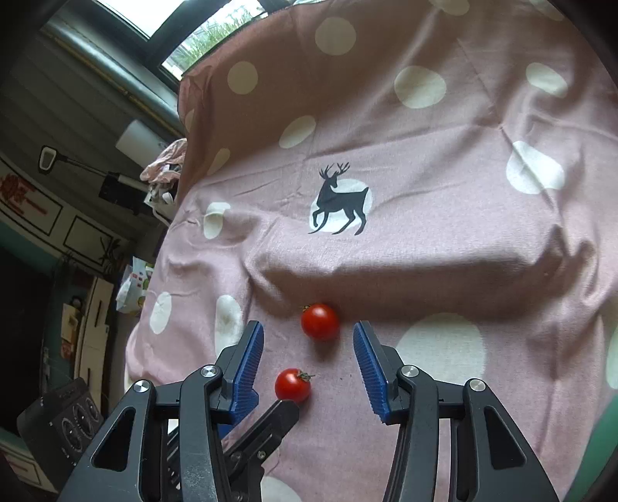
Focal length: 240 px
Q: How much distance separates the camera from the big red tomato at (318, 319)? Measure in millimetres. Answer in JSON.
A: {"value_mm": 169}
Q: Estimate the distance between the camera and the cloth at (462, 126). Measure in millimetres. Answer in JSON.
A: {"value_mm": 175}
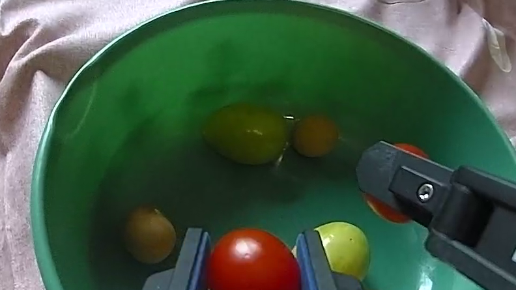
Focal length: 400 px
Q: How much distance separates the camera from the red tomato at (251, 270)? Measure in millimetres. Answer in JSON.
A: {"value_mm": 102}
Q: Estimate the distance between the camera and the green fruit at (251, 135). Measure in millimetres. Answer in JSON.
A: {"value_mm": 207}
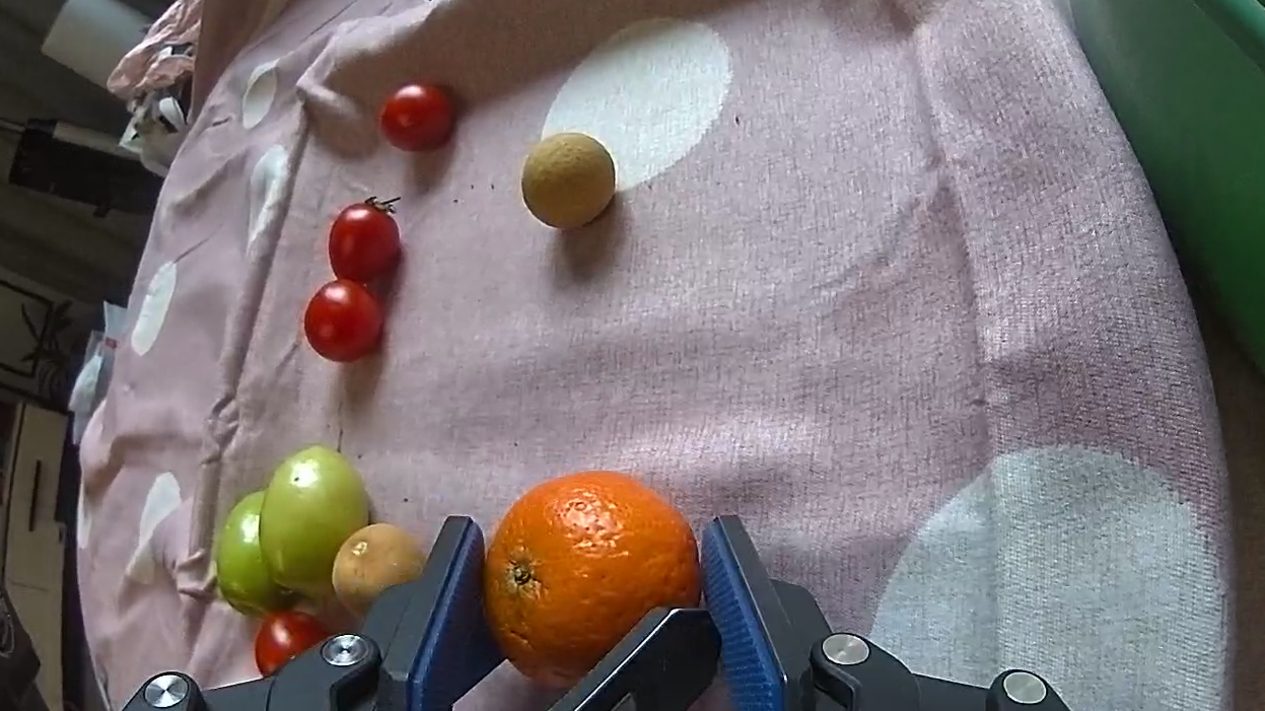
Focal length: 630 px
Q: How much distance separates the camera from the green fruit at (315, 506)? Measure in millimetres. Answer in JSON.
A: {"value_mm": 162}
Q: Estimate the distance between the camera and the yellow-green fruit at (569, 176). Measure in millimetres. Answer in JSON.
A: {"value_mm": 158}
